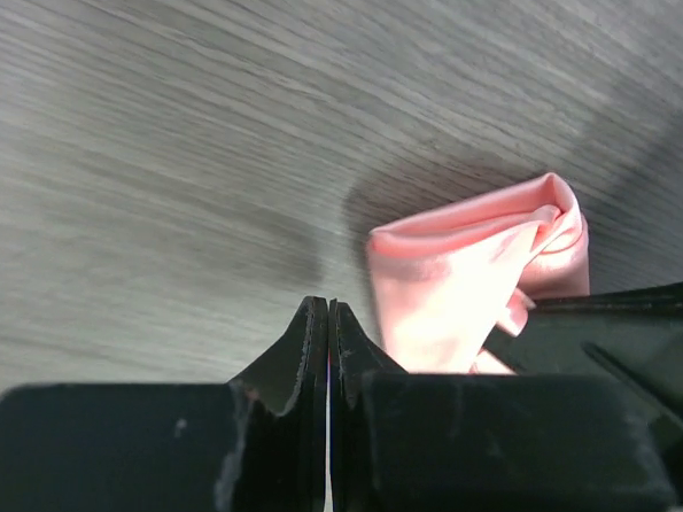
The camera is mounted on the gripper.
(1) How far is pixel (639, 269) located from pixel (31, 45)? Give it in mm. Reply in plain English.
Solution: Best guess: 234 millimeters.
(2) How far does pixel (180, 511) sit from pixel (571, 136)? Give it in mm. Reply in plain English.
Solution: Roughly 171 millimeters in a straight line.
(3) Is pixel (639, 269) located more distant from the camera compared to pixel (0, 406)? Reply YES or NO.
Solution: YES
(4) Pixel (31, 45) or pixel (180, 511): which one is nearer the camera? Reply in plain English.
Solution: Closer: pixel (180, 511)
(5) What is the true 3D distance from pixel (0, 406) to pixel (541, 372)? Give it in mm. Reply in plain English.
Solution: Straight line: 161 millimeters.
